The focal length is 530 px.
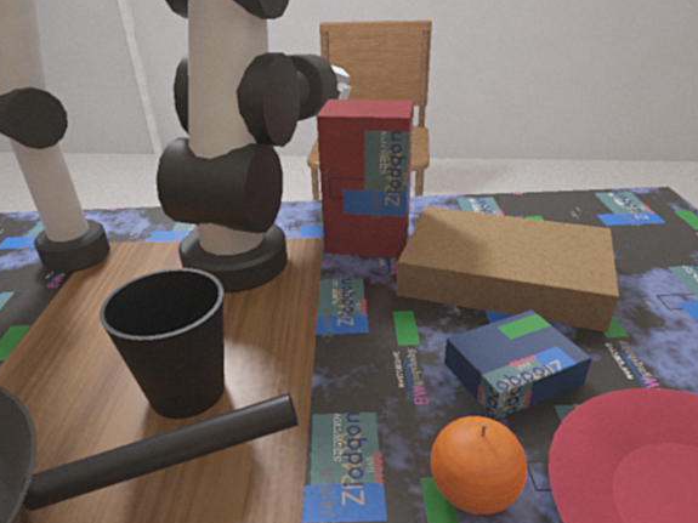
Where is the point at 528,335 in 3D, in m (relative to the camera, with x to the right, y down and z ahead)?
(0.152, 0.063, 0.445)

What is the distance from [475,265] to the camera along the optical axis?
0.520 meters

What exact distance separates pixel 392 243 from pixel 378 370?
18.9cm

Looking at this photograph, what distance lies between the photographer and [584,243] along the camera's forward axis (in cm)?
55.0

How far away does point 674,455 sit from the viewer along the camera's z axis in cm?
37.1

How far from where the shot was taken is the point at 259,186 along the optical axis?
0.527 meters

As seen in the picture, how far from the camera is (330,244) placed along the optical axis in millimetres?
619

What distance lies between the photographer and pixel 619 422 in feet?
1.273

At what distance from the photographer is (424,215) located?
613mm

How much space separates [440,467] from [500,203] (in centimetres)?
47.8

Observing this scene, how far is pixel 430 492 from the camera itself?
354 mm

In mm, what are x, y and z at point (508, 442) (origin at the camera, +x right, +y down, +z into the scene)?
(99, 113, 325)

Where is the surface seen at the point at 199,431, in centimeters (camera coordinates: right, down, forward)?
(-9.3, 10.6, 32.1)

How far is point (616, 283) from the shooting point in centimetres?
48.7

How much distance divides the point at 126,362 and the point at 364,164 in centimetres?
30.9
